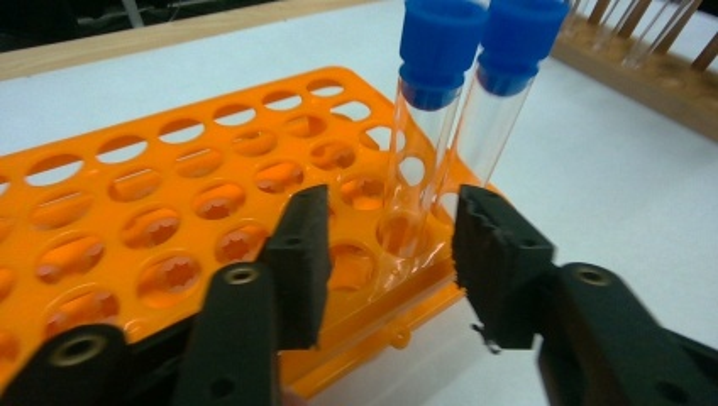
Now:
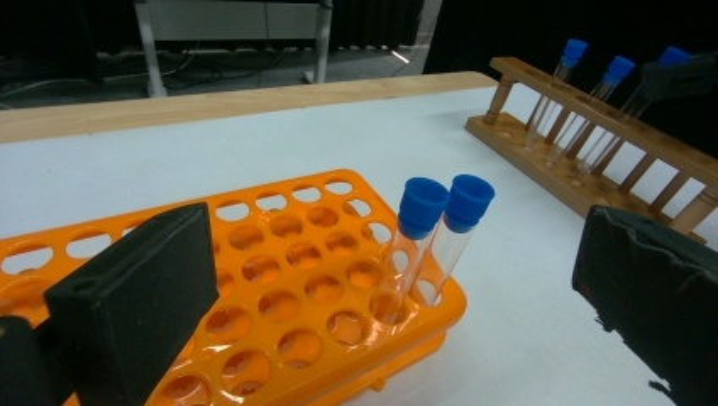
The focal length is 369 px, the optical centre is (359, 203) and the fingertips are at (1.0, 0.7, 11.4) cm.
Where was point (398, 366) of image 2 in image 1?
[427, 312]
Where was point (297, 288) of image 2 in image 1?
[269, 219]
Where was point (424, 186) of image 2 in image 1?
[441, 3]
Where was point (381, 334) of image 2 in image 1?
[399, 271]
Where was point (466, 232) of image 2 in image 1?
[516, 94]
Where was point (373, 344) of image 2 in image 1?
[389, 286]
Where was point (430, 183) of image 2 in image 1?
[454, 1]
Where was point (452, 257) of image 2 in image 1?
[492, 151]
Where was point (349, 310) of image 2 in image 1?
[349, 243]
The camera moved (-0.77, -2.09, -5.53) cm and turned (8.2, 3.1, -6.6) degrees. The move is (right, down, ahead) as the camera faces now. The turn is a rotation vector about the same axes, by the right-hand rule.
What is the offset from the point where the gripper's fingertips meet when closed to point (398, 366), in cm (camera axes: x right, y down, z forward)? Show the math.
In image 1: (427, 312)
Lens distortion: small, but the shift is too small to rely on once the turn is undone
Depth ≈ 17.9 cm
Right of the camera = (x - centre x) × depth / focal length = (398 - 359) × 17.9 / 369 = 1.9 cm
Down from the camera = (y - centre y) × depth / focal length = (366 - 203) × 17.9 / 369 = 7.9 cm
From the fingertips = (right, down, depth) - fingertips = (1.9, 7.9, 17.9) - (1.0, 0.7, 11.4) = (0.9, 7.2, 6.5) cm
If I closed now, would that point be between the fingertips? no
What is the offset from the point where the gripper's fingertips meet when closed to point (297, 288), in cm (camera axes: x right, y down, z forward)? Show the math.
In image 1: (269, 219)
Lens distortion: small
With the camera's turn undone = (269, 219) rotated by (-8.2, -3.1, 6.6) degrees = (242, 261)
Disparity in x = 242 - 297 = -55 px
Pixels from centre = 242 - 359 = -117 px
Depth = (focal length × move right - pixels from centre × move ahead) / disparity = (369 × (-0.77) - (-117) × (-5.53)) / (-55) = (-284.13 - 647.01) / (-55) = -931.14 / (-55) = 16.9 cm
Right of the camera = (x - centre x) × depth / focal length = (297 - 359) × 16.9 / 369 = -2.8 cm
Down from the camera = (y - centre y) × depth / focal length = (288 - 203) × 16.9 / 369 = 3.9 cm
From the fingertips = (right, down, depth) - fingertips = (-2.8, 3.9, 16.9) - (1.0, 0.7, 11.4) = (-3.8, 3.2, 5.5) cm
If I closed now, would that point be between the fingertips? no
